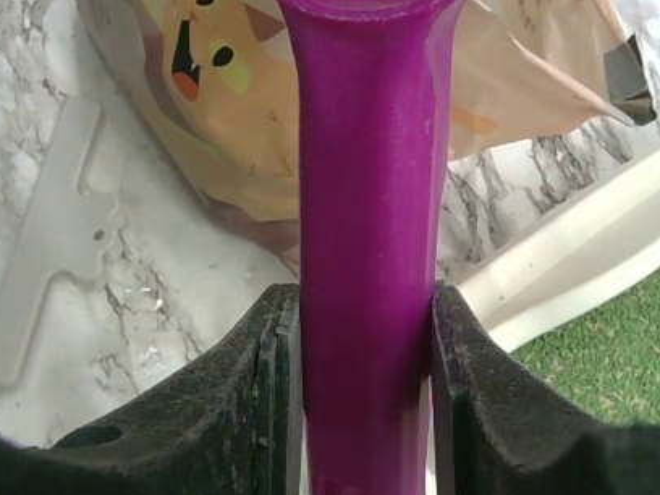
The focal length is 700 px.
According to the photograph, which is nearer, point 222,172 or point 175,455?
point 175,455

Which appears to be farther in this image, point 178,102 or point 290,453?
point 178,102

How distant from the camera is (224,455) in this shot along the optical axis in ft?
0.25

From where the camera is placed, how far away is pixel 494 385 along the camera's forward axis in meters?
0.09

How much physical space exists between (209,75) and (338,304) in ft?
0.60

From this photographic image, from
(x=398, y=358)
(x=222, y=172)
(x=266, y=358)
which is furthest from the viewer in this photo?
(x=222, y=172)

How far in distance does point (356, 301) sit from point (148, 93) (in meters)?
0.24

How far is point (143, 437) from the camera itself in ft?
0.24

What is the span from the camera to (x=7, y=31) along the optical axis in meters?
0.38

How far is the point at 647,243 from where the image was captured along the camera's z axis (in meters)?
0.32

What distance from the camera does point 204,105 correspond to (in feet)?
0.96

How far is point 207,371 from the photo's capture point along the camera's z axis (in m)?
0.10

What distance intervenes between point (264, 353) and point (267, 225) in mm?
266

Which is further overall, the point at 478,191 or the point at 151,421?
the point at 478,191

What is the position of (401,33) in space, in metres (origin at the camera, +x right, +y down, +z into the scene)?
(0.011, -0.033, 0.105)

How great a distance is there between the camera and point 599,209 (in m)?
0.39

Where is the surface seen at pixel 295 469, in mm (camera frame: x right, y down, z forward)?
(-6, 39, 125)

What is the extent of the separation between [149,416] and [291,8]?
64 millimetres

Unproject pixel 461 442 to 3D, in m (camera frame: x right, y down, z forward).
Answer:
(0.013, 0.020, 0.071)

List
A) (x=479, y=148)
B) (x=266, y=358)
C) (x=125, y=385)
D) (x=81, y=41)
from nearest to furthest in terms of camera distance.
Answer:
(x=266, y=358) → (x=479, y=148) → (x=125, y=385) → (x=81, y=41)

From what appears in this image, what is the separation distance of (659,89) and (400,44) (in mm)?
536

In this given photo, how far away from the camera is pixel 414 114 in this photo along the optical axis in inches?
4.44

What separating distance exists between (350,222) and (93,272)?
270 mm
